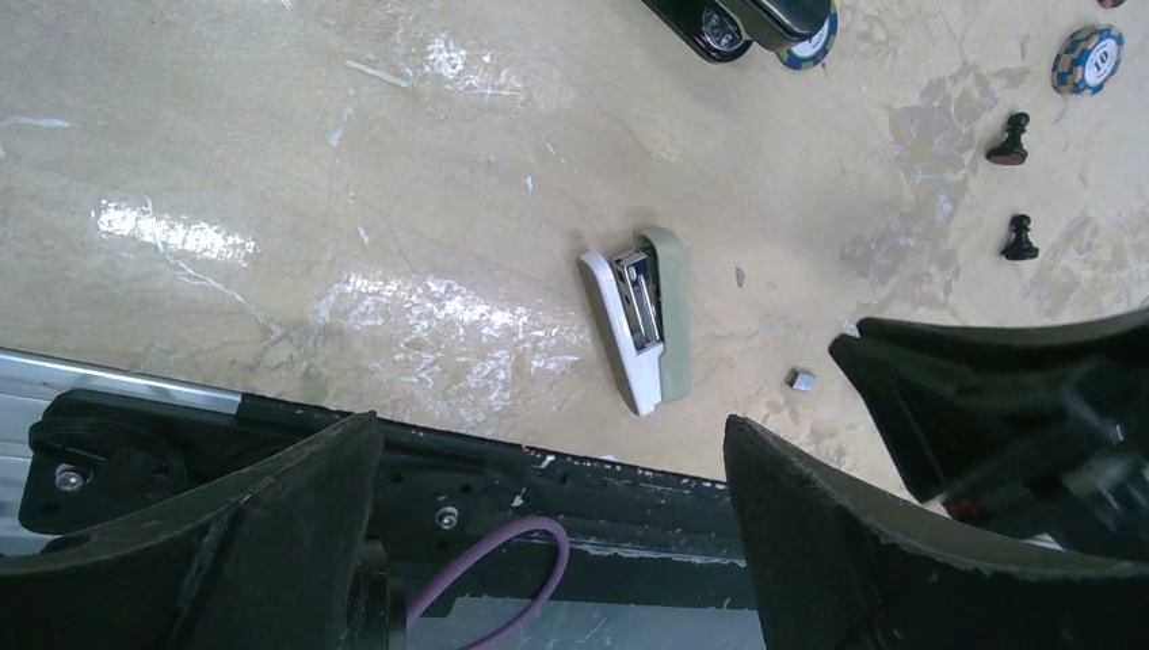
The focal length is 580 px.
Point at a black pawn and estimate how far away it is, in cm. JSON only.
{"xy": [1007, 155], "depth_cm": 38.2}
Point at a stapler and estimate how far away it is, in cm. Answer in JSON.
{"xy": [636, 280], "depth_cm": 31.6}
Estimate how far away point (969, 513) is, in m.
0.217
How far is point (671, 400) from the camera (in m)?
0.361
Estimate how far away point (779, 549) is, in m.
0.108
